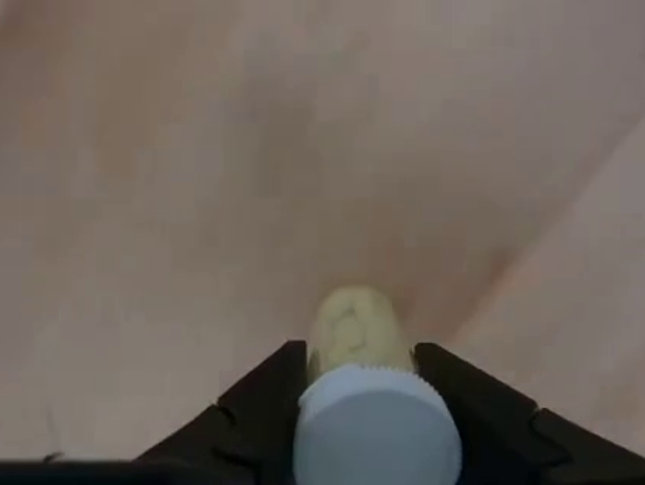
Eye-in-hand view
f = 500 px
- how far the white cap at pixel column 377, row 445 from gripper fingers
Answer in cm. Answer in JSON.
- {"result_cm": 3.0}
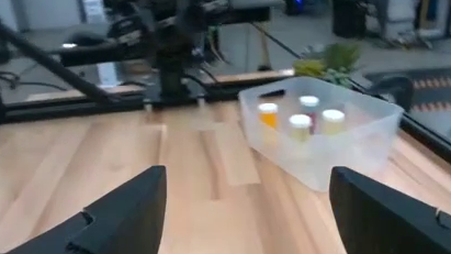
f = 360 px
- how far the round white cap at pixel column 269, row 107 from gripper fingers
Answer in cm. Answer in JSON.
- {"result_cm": 41.4}
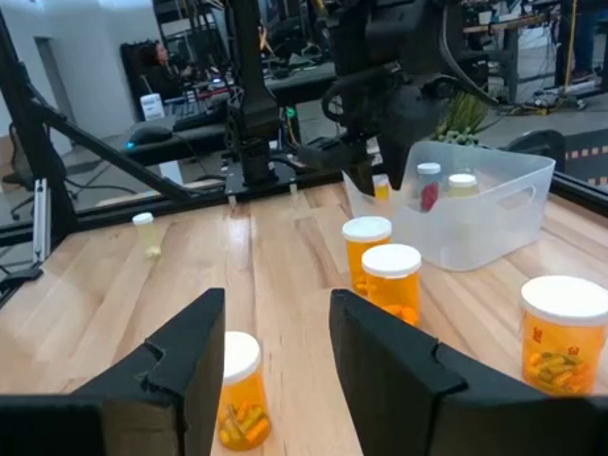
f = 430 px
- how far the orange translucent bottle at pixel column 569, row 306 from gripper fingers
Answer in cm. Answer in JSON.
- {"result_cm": 22.9}
